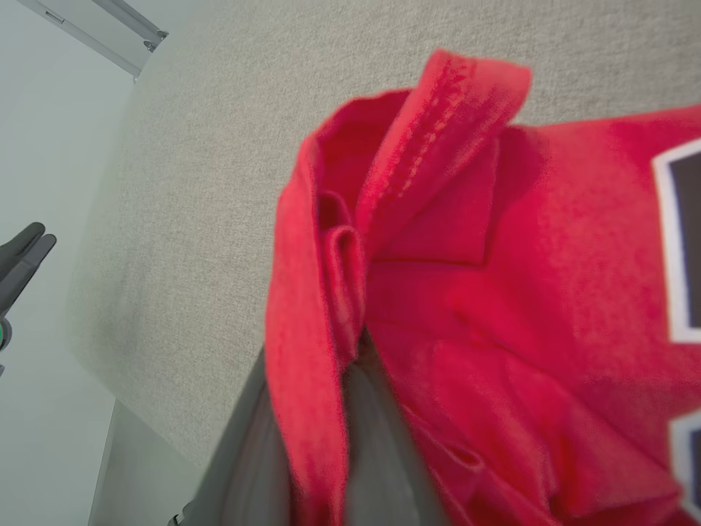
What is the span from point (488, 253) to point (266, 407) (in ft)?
0.31

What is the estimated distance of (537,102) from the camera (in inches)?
6.24

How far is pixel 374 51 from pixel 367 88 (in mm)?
27

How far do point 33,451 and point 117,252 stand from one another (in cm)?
62.4

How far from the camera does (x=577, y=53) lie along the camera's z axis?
156 millimetres

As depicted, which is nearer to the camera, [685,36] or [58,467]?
[685,36]

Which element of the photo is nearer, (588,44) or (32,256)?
(588,44)

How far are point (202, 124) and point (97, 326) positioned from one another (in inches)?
9.41

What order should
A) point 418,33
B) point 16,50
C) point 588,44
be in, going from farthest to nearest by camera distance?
point 16,50 > point 418,33 > point 588,44

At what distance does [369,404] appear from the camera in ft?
0.21

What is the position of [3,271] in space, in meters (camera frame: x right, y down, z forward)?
(-0.251, 0.006, 0.225)

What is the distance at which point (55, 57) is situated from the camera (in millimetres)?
718

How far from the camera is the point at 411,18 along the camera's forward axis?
0.690 feet

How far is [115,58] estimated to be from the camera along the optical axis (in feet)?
2.76

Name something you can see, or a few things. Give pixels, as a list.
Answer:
- garment (493, 293)

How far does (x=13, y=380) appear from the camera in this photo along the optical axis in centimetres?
61.3

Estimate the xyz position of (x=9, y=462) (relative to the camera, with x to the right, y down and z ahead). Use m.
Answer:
(-0.662, 0.391, 0.597)

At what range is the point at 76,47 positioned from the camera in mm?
757
